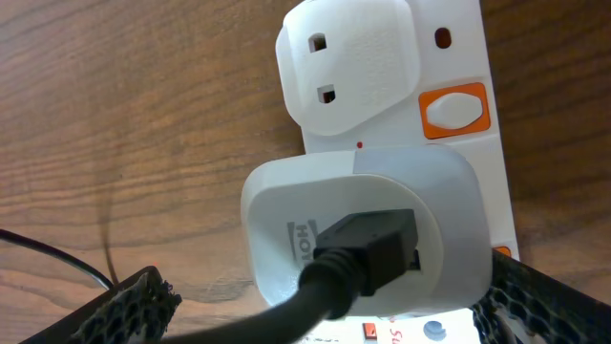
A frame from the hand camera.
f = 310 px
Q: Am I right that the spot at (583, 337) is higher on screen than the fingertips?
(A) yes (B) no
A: B
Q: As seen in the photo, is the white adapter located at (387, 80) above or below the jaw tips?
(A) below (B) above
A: B
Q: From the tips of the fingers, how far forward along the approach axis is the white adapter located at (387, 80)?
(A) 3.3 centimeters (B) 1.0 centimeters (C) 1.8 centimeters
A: A
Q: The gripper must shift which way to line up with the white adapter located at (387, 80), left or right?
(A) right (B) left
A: A
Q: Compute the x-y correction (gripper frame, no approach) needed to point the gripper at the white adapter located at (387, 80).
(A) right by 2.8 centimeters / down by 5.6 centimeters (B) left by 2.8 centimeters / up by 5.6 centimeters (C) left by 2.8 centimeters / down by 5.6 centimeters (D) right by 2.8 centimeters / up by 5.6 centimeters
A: D
